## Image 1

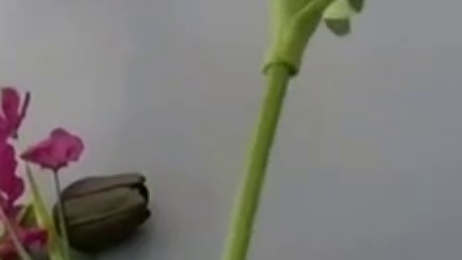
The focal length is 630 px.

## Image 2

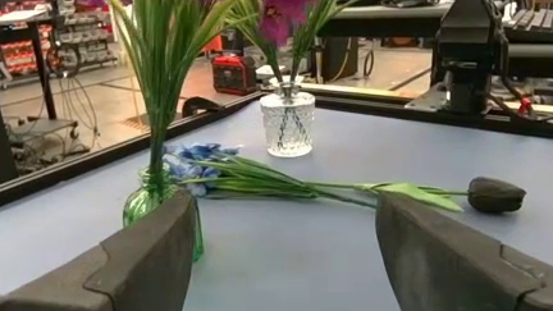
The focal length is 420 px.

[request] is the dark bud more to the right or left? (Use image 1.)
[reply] left
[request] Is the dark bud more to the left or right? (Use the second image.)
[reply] right
